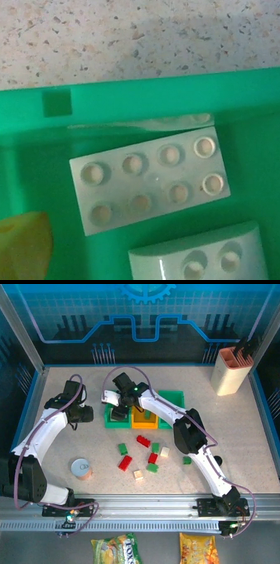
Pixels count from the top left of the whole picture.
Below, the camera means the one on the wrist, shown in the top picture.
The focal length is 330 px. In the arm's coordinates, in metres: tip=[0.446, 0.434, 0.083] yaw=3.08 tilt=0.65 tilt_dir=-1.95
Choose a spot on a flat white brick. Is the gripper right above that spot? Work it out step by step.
Flat white brick: pixel (147, 180)
Spot straight below the gripper: (150, 206)
Gap right in the image ≈ -0.001 m
Gap up in the image ≈ 0.011 m
Image right, in the arm's axes = (cos(yaw), sin(yaw)) = (cos(3.08), sin(3.08)) = (-0.998, 0.062)
Image up, in the arm's axes = (-sin(yaw), cos(yaw)) = (-0.062, -0.998)
Move = gap right · image right + gap up · image up = -0.001 · (-0.998, 0.062) + 0.011 · (-0.062, -0.998) = (0.000, -0.011) m
Target = tip + move = (0.446, 0.434) + (0.000, -0.011) = (0.446, 0.423) m
Distance to move = √(0.000² + (-0.011)²) = 0.011 m
Lined up (within 0.02 m)? 0.011 < 0.02, so yes
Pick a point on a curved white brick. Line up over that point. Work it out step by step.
Curved white brick: pixel (201, 270)
Spot straight below the gripper: (150, 206)
Gap right in the image ≈ 0.022 m
Gap up in the image ≈ -0.027 m
Image right, in the arm's axes = (cos(yaw), sin(yaw)) = (cos(3.08), sin(3.08)) = (-0.998, 0.062)
Image up, in the arm's axes = (-sin(yaw), cos(yaw)) = (-0.062, -0.998)
Move = gap right · image right + gap up · image up = 0.022 · (-0.998, 0.062) + (-0.027) · (-0.062, -0.998) = (-0.020, 0.028) m
Target = tip + move = (0.446, 0.434) + (-0.020, 0.028) = (0.426, 0.462) m
Distance to move = √((-0.020)² + 0.028²) = 0.034 m
Lined up to begin with (within 0.02 m)? 0.034 ≥ 0.02, so no
